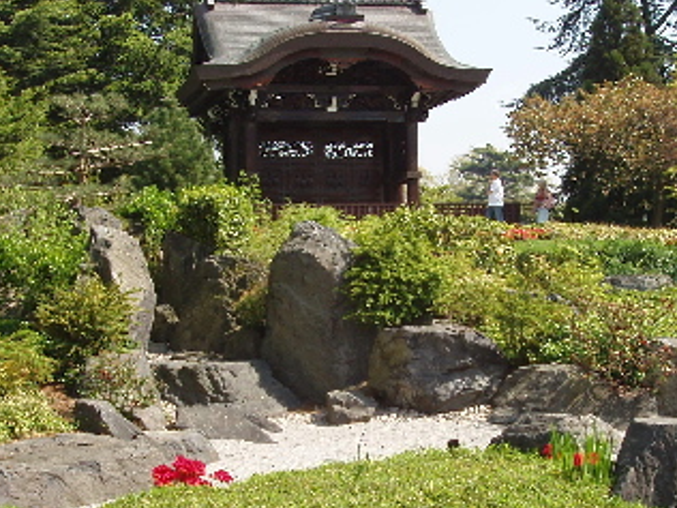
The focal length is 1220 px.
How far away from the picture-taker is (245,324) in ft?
49.3

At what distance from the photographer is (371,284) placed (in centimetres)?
1343

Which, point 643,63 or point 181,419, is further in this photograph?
point 643,63

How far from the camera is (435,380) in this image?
1258cm

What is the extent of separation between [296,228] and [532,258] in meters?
2.89

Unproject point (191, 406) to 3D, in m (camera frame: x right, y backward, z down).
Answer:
(-1.54, -12.90, 1.61)

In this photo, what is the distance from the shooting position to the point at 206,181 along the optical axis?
2254cm

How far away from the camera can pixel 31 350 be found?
11.6 m

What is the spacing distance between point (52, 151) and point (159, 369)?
14.2 metres

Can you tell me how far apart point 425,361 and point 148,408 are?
114 inches

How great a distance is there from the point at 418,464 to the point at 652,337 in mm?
4719

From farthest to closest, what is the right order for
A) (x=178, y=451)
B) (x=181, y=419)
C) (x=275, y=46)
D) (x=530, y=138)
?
1. (x=530, y=138)
2. (x=275, y=46)
3. (x=181, y=419)
4. (x=178, y=451)

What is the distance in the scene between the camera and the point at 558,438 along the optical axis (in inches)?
311

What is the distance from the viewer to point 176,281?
54.4 feet

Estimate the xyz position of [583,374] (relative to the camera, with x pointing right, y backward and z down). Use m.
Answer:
(2.41, -11.81, 1.18)

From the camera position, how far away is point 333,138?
849 inches

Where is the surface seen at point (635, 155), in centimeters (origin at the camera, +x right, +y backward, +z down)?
(642, -2620, -214)

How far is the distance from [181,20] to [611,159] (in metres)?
10.8

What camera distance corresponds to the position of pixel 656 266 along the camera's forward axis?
17651mm

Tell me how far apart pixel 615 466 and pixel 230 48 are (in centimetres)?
1468

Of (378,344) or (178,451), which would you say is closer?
(178,451)

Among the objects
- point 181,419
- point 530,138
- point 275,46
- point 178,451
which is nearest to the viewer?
point 178,451
